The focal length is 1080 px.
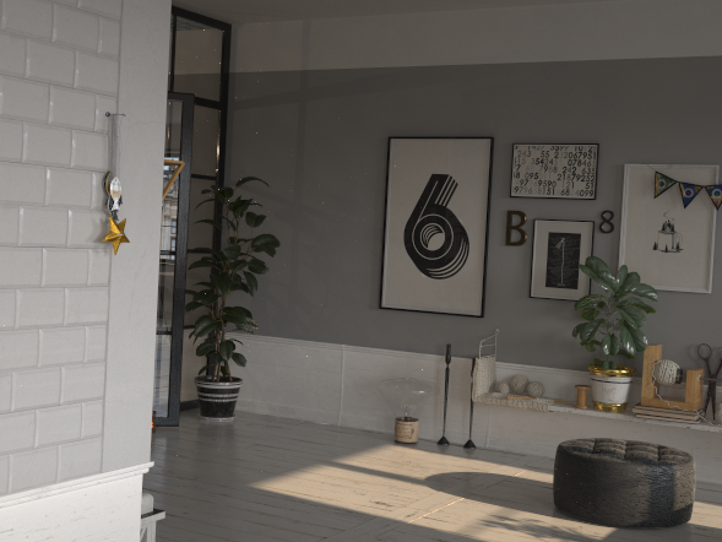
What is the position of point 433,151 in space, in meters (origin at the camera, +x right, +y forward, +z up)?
(0.51, 7.60, 0.84)

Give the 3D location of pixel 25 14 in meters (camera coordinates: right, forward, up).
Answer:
(-0.95, 3.09, 0.73)

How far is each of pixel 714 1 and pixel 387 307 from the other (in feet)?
9.75

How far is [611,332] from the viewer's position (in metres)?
7.00

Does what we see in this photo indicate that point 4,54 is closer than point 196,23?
Yes

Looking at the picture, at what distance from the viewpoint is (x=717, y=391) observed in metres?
6.65

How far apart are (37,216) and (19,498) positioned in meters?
0.83

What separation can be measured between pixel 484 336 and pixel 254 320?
1.67 metres

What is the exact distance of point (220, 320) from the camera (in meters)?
7.76

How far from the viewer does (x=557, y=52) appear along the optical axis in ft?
23.5

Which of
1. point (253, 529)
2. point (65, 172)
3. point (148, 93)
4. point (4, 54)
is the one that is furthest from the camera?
point (253, 529)

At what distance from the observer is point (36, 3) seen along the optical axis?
313 centimetres

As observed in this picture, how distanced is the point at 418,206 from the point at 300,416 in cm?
184

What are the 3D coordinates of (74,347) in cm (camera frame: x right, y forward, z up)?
(-88, 334, -24)

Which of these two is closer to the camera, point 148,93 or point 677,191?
point 148,93

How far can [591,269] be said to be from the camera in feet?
21.8

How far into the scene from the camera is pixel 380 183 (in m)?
7.84

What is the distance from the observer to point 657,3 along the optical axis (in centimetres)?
685

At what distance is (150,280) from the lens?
3629mm

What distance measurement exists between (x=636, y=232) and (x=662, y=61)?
108 cm

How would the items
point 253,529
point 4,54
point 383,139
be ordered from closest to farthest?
point 4,54, point 253,529, point 383,139

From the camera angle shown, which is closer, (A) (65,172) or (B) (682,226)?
(A) (65,172)

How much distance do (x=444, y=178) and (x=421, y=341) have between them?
1161 mm
